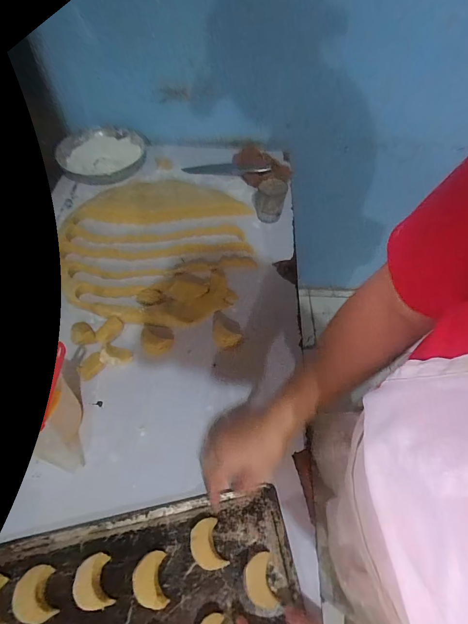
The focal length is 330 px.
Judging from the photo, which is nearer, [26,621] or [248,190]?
[26,621]

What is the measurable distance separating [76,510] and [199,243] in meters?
0.59

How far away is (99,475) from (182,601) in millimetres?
212

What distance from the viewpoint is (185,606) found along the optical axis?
1.439ft

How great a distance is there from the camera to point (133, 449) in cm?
56.0

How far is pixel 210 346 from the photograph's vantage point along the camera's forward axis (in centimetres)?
66.9

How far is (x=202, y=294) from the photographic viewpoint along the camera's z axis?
0.73 meters

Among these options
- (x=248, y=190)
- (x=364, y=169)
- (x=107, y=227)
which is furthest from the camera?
(x=364, y=169)

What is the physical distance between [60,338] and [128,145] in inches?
25.80

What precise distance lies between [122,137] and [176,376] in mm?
811

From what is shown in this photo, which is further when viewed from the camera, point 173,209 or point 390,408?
point 173,209

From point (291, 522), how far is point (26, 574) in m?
0.36

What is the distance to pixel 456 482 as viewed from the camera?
169 mm

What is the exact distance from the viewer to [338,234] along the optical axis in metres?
1.61

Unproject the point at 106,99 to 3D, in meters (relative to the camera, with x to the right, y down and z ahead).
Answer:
(-0.396, -0.661, 1.042)

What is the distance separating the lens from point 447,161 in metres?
1.36

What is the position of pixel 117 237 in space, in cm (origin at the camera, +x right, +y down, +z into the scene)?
(-29.4, -18.9, 84.5)

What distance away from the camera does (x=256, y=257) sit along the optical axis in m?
0.84

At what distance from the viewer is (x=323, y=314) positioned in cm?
169.5

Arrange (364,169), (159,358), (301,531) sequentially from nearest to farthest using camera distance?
1. (301,531)
2. (159,358)
3. (364,169)

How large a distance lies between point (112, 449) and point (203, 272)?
1.350 ft

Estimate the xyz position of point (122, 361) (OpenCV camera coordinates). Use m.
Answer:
(-0.211, 0.093, 0.637)

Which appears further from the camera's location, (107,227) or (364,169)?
(364,169)
